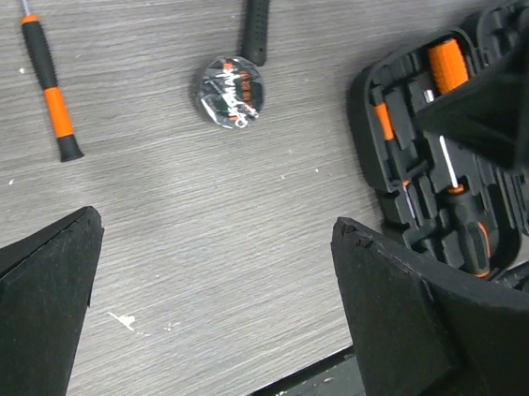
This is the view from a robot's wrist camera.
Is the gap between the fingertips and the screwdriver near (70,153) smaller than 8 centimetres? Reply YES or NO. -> NO
